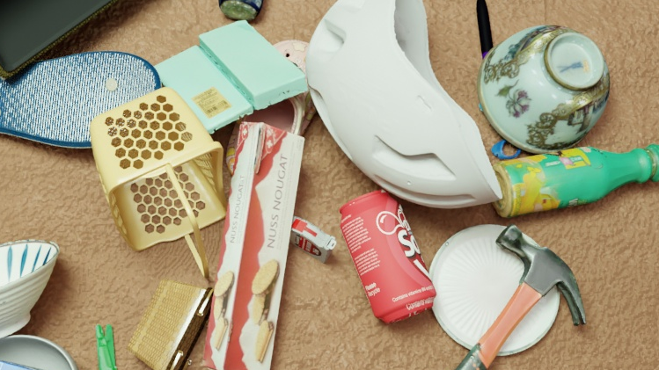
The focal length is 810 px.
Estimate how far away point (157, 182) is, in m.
0.812
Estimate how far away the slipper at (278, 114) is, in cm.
96.1
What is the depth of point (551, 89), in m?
0.919
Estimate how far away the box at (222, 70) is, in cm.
94.3
